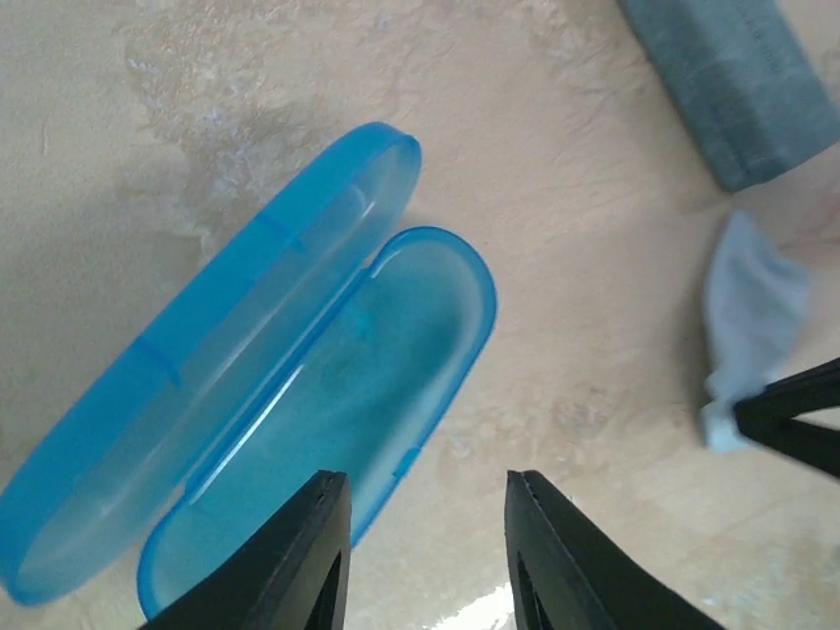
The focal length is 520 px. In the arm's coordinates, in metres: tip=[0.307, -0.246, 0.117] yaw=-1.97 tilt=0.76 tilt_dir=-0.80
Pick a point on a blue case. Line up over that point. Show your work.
Blue case: at (298, 360)
Where the gripper would land: (335, 471)
Offset right in the picture ~ -0.016 m
Offset up in the picture ~ 0.040 m
Picture right, in the arm's axes = (cos(yaw), sin(yaw)) = (cos(-1.97), sin(-1.97)) = (-0.389, -0.921)
Picture up, in the arm's axes = (-sin(yaw), cos(yaw)) = (0.921, -0.389)
Move = offset right * picture right + offset up * picture up = -0.016 * (-0.389, -0.921) + 0.040 * (0.921, -0.389) = (0.043, -0.001) m
Goal = tip + move = (0.307, -0.246) + (0.043, -0.001) = (0.350, -0.247) m
Length of the move = sqrt(0.043**2 + (-0.001)**2) = 0.043 m
Lined up to begin with (within 0.02 m)? 0.043 >= 0.02, so no
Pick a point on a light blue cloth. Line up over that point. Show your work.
Light blue cloth: at (756, 289)
Where the gripper would land: (335, 471)
Offset right in the picture ~ 0.222 m
Offset up in the picture ~ 0.086 m
Picture right, in the arm's axes = (cos(yaw), sin(yaw)) = (cos(-1.97), sin(-1.97)) = (-0.389, -0.921)
Picture up, in the arm's axes = (-sin(yaw), cos(yaw)) = (0.921, -0.389)
Move = offset right * picture right + offset up * picture up = 0.222 * (-0.389, -0.921) + 0.086 * (0.921, -0.389) = (-0.007, -0.238) m
Goal = tip + move = (0.307, -0.246) + (-0.007, -0.238) = (0.300, -0.484) m
Length of the move = sqrt((-0.007)**2 + (-0.238)**2) = 0.238 m
Lined up to begin with (within 0.02 m)? 0.238 >= 0.02, so no
